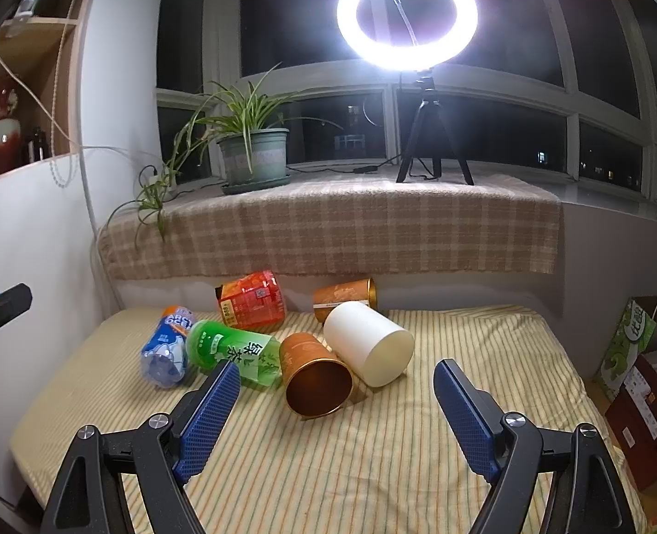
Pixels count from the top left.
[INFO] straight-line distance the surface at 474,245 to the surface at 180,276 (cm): 52
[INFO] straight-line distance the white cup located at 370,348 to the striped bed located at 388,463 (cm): 12
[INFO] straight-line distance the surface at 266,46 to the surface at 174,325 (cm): 116
